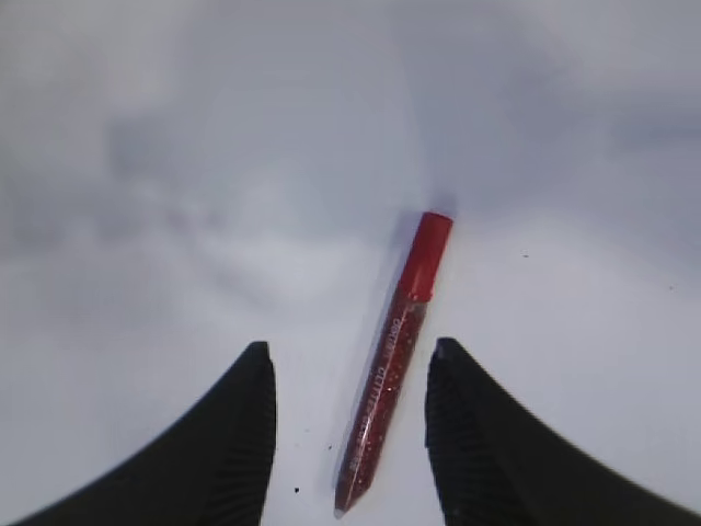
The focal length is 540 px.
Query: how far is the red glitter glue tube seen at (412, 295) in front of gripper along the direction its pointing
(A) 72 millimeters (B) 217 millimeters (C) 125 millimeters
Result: (A) 72 millimeters
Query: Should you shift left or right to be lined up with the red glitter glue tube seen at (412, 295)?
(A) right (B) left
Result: (A) right
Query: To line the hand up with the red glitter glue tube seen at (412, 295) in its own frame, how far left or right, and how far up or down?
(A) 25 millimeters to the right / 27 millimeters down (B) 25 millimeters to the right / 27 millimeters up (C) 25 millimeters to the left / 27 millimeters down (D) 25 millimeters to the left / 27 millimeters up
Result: (A) 25 millimeters to the right / 27 millimeters down
